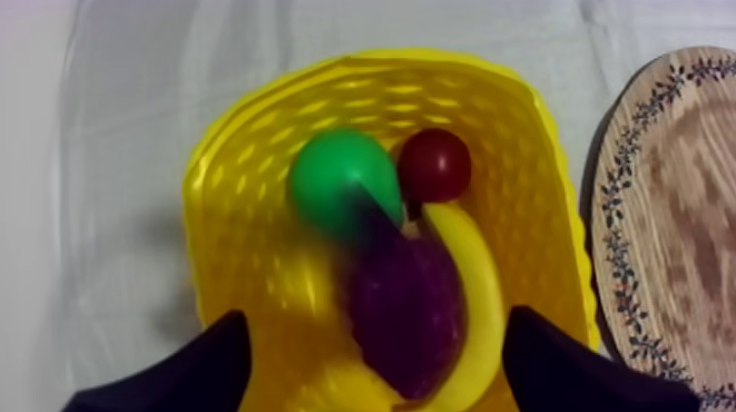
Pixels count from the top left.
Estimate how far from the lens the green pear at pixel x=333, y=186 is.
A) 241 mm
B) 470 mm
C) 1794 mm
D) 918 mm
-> A
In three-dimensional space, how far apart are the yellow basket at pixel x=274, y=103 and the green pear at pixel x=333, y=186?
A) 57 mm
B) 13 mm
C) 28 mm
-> A
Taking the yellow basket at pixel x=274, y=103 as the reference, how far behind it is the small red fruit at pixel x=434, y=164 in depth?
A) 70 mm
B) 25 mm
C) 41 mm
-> C
